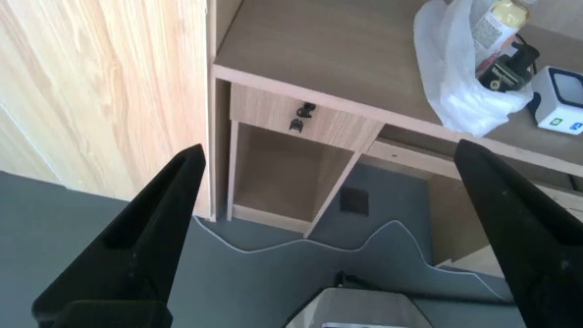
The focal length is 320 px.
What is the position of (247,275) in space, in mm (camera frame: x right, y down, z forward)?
(-143, 363, 1045)

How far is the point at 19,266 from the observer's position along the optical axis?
93.9cm

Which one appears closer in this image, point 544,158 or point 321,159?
point 544,158

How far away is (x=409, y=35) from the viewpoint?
71.3 cm

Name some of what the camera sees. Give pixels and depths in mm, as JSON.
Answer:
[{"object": "counter", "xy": [308, 43], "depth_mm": 624}, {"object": "bag", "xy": [455, 82], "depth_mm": 526}, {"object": "scanner", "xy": [563, 96], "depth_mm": 617}]

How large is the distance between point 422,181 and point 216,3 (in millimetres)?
1180

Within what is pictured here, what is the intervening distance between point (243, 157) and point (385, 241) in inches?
24.91

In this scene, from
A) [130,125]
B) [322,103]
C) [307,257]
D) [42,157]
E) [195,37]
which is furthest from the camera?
[307,257]

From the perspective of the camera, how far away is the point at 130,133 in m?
0.731

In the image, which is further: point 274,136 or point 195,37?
point 274,136

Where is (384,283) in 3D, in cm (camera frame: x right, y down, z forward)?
(32.2, 41.7, 111.5)

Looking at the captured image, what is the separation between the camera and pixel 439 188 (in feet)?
4.210

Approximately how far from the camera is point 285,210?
1.054 metres

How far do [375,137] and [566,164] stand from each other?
361mm

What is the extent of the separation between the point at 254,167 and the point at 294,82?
0.599 meters

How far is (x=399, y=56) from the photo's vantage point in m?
0.664

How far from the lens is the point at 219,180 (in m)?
0.895

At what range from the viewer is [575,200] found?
705 millimetres
